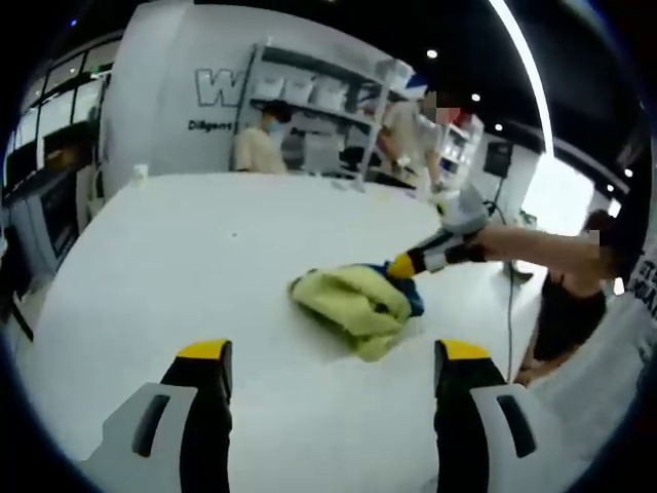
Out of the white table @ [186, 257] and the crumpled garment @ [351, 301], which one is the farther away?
Looks like the white table.

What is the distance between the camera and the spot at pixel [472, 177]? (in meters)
It's about 4.259 meters away.

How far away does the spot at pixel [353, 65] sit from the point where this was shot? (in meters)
Close to 2.261 meters.

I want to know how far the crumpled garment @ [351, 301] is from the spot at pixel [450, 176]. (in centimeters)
It's about 462.8 centimeters.

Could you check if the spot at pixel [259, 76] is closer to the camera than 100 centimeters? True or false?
False.

